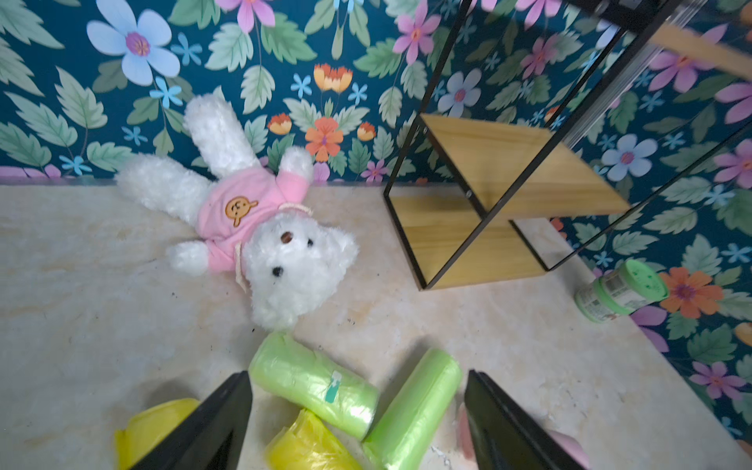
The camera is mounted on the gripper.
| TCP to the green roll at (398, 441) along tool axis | 8 cm |
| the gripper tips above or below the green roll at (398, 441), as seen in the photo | above |
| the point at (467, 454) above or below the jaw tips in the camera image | below |
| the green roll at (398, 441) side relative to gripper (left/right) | right |
